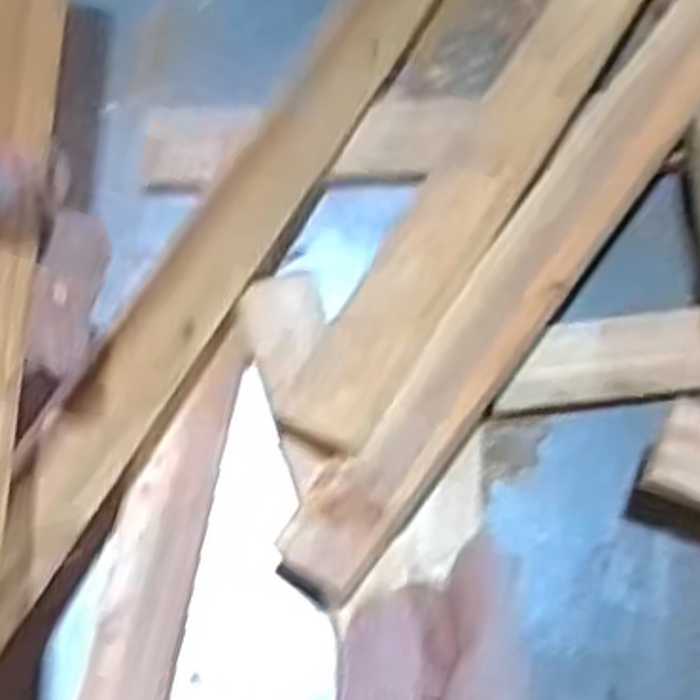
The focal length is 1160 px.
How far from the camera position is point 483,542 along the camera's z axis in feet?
1.767

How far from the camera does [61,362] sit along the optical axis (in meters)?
0.429

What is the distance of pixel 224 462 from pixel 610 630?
19.9cm

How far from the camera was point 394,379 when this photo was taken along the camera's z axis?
51.1 centimetres

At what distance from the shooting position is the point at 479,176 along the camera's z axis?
1.764 feet

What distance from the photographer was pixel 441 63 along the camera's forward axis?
61.5 centimetres

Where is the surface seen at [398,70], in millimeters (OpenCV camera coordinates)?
(25, -143, 610)

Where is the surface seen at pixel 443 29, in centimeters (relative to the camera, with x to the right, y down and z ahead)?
(4.9, -16.7, 62.0)

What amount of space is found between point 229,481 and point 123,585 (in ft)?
0.253

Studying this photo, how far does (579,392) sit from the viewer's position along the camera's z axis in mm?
556

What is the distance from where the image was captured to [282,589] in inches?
21.10

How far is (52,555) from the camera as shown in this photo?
1.535ft

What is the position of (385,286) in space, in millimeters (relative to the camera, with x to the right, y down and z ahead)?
(16, -28, 522)

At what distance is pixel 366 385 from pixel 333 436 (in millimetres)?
26

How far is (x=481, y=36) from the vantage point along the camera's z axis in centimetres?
62.3
